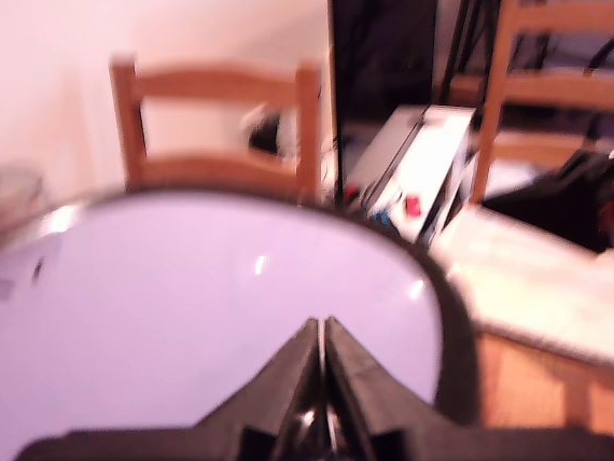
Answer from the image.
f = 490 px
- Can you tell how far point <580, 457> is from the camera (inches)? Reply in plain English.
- From the viewpoint of this photo, point <580, 457> is 2.1 inches away.
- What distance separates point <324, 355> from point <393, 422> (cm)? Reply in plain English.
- The distance separating point <324, 355> and point <393, 422> is roughly 3.7 centimetres.
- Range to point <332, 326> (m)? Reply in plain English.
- The distance between the lens and point <332, 326> is 0.124 metres.
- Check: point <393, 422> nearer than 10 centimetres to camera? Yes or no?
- Yes.
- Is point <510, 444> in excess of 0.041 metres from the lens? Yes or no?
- Yes.
